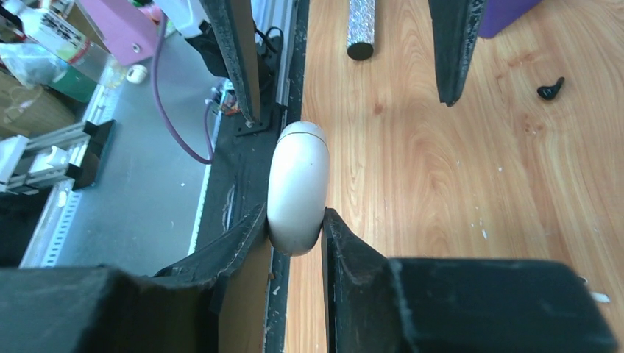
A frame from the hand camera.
Input: I need the actual distance from pixel <198, 277> to pixel <445, 178>, not the on-screen one.
[a] 32.1 cm [b] 67.9 cm
Output: [a] 32.1 cm
Input: Camera distance of pixel <445, 178>?
[a] 55.6 cm [b] 34.0 cm [c] 148.3 cm [d] 90.8 cm
Output: [b] 34.0 cm
Input: camera to pixel <121, 197> distance pls
[a] 34.8 cm [b] 58.2 cm [c] 20.8 cm
Output: [b] 58.2 cm
Input: Report the depth value at pixel <189, 226>.
[a] 47.5 cm [b] 22.0 cm [c] 102.6 cm
Output: [a] 47.5 cm
Input: From the camera's point of view, is pixel <249, 95> or pixel <198, 277> farther away?
[a] pixel <249, 95> [b] pixel <198, 277>
Output: [a] pixel <249, 95>
